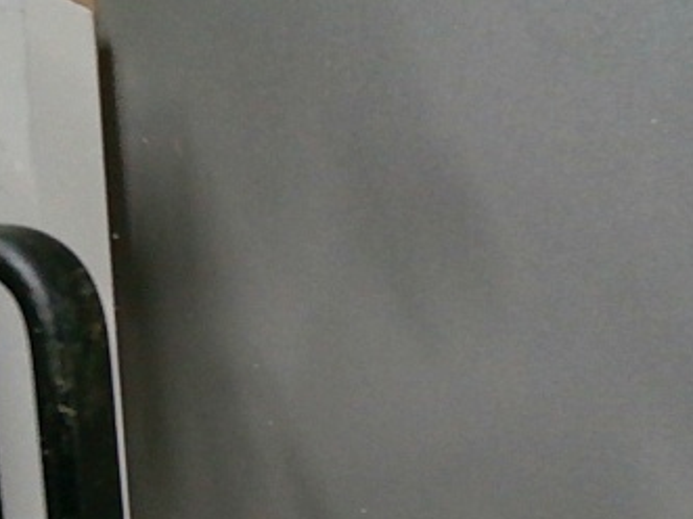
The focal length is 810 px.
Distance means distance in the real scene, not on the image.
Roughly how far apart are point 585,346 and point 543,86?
0.08 metres

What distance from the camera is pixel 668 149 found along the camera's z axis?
0.805 feet

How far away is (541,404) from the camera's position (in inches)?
10.19

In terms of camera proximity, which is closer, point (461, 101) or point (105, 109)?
point (461, 101)

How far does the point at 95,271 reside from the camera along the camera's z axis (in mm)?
280

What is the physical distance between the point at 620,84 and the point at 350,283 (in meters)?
0.11

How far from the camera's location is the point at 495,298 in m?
0.26

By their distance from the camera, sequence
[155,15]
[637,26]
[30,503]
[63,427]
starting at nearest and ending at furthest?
[63,427] → [30,503] → [637,26] → [155,15]

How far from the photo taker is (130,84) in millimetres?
298

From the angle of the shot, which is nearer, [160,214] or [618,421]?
[618,421]

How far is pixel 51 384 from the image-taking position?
4.48 inches

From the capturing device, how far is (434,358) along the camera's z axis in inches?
10.59

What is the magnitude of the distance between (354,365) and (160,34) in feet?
0.44

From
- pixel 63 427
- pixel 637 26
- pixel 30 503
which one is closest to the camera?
pixel 63 427

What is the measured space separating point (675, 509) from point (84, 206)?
0.22 meters

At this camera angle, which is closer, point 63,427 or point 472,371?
point 63,427

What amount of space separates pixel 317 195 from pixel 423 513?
0.12 m

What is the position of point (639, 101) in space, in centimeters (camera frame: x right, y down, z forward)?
(8.9, -4.8, 24.7)

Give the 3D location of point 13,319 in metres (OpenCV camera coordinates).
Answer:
(-0.069, 0.013, 0.171)

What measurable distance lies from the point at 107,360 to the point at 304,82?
0.17 meters

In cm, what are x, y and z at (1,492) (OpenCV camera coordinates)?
(-6.7, 4.6, 15.7)

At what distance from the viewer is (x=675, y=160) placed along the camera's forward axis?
0.803ft

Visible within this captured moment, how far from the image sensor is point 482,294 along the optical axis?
264 millimetres
